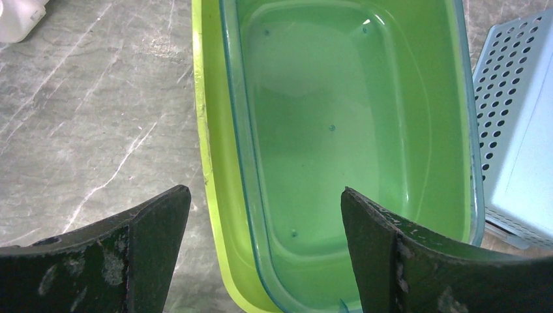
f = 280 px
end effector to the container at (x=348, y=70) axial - 0.234m
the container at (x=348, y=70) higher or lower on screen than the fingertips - higher
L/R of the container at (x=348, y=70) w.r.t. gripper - right
